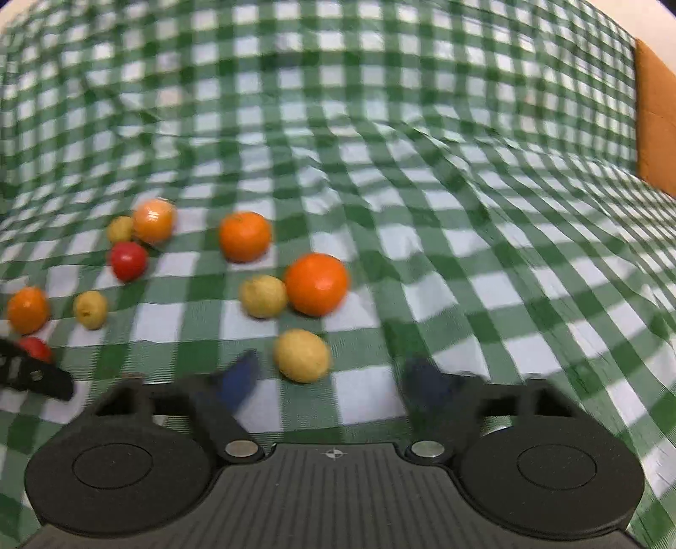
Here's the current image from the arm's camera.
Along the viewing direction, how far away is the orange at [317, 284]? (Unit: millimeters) 172
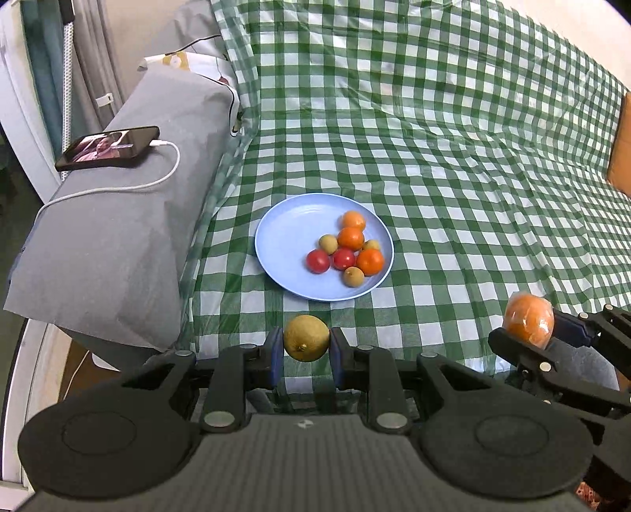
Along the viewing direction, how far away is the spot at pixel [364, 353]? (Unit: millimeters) 99
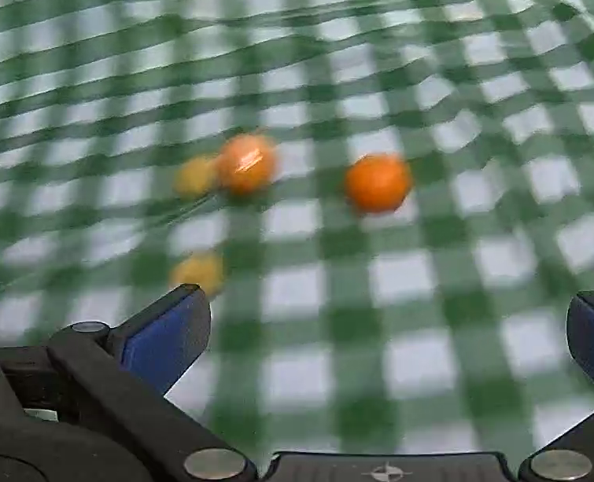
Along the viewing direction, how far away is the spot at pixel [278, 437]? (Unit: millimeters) 255
